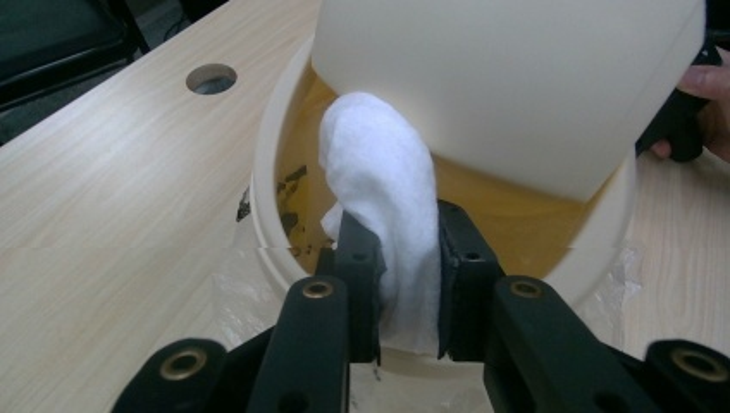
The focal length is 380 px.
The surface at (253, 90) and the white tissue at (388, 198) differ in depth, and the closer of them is the white tissue at (388, 198).
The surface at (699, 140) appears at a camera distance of 0.326 m.
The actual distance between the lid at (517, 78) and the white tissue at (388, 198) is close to 0.049 m.
